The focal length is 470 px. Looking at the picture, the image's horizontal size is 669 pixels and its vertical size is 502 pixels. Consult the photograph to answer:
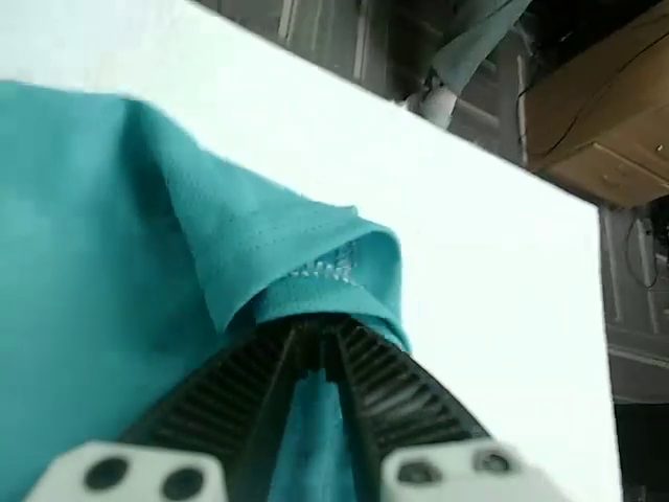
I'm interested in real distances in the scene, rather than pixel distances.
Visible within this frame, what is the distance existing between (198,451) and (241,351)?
0.102 feet

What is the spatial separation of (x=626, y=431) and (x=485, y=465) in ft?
4.564

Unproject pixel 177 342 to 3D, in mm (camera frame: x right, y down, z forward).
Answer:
(-64, 35, 179)

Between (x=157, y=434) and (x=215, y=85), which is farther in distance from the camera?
(x=215, y=85)

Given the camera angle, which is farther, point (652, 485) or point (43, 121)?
point (652, 485)

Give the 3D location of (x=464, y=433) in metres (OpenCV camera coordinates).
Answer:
(0.022, 0.033, 0.086)

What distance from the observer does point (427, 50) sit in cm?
148.3

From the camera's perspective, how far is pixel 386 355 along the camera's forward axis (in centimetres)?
10.9

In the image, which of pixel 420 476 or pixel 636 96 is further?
pixel 636 96

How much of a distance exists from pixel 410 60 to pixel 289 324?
1.449m

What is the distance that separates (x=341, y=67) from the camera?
1.272 metres

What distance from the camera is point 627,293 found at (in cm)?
172.2

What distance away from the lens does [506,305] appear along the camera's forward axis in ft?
1.079

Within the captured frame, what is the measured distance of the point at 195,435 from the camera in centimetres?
8.5

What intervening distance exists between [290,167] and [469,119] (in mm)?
1343

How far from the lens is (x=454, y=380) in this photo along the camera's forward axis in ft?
0.948

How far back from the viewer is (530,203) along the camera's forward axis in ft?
1.227

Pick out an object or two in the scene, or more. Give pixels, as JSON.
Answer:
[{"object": "teal cloth shirt", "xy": [95, 263]}]
